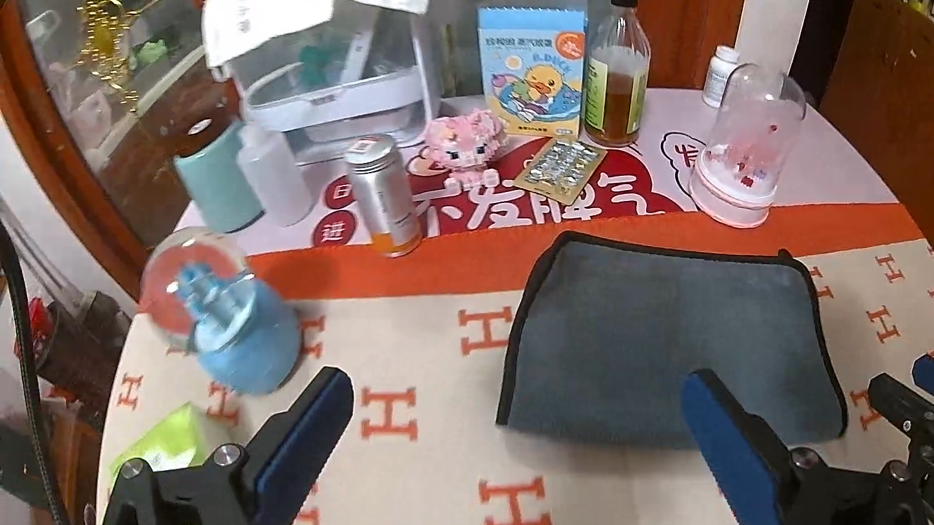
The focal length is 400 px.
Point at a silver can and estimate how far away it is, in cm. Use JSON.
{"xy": [384, 198], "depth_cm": 32.8}
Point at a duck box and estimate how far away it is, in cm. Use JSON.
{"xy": [532, 75], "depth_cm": 43.4}
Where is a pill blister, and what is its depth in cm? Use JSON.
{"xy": [561, 165], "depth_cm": 45.0}
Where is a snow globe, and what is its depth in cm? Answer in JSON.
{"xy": [213, 314], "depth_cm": 23.7}
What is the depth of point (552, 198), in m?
0.419
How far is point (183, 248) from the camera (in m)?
0.214
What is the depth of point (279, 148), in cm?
36.1
